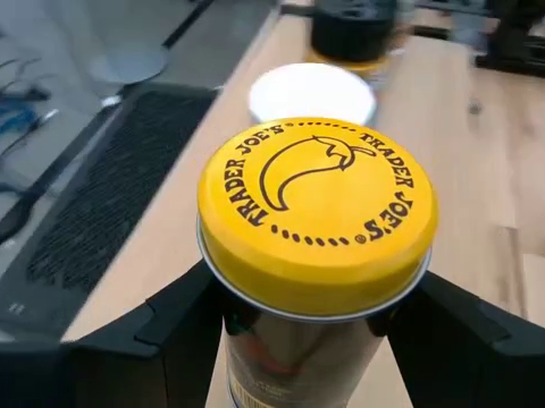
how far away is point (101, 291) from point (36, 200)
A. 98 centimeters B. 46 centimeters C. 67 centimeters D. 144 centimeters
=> D
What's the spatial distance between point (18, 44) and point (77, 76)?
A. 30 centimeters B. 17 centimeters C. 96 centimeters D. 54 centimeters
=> D
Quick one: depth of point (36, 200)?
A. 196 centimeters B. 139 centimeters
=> B
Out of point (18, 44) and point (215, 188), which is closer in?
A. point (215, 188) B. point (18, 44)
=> A
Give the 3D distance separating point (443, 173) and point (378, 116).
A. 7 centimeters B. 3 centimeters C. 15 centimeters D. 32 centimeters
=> A
